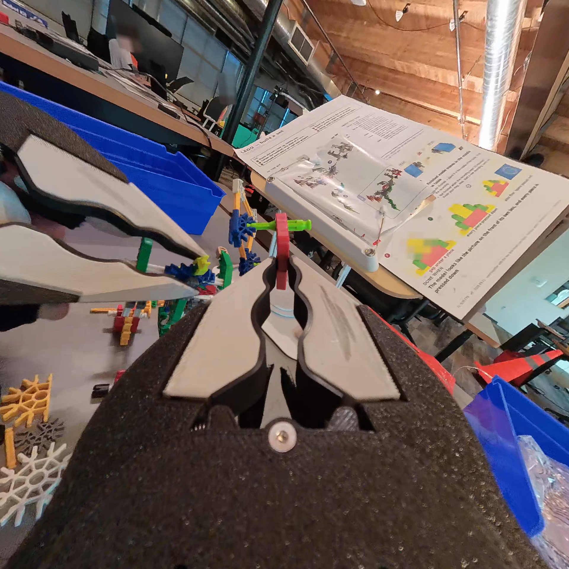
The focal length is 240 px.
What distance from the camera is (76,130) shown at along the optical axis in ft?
1.380

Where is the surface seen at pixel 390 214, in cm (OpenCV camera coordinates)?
(14.5, -9.6, 32.7)

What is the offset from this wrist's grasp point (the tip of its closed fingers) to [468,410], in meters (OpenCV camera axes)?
(0.303, 0.221, 0.240)

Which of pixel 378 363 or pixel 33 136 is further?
pixel 33 136

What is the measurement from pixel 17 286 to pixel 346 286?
161.5cm

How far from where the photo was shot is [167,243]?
15.2 cm

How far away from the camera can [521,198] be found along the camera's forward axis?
0.316m

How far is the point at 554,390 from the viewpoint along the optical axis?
3.644m

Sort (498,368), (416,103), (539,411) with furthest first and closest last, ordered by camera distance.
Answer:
(416,103), (498,368), (539,411)

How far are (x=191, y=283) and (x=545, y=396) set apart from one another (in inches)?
197.49

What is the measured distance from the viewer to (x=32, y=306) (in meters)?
0.121

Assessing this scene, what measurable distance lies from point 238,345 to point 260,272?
46mm

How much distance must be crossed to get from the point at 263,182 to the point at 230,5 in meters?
7.107

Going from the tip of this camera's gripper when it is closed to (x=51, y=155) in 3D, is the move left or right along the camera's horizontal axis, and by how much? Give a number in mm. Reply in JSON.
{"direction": "left", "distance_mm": 114}

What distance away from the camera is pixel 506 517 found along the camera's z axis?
1.73 inches

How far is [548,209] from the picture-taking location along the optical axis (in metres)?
0.300

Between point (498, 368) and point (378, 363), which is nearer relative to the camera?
point (378, 363)

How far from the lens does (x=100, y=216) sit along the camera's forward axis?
5.39 inches

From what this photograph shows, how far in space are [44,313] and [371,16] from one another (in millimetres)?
6088

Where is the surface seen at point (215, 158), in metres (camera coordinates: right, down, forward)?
(-0.333, -0.614, 1.160)

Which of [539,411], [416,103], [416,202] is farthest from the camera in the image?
[416,103]

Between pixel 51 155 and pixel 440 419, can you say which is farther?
pixel 51 155

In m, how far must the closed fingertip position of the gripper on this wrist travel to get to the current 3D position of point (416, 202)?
0.265

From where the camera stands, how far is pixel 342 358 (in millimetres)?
74

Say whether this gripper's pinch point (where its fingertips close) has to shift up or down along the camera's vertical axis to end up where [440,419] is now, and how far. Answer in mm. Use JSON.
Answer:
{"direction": "down", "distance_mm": 48}

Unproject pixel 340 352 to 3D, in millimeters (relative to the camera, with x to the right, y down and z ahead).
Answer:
(18, 22, 76)

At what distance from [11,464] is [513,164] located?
60.6cm
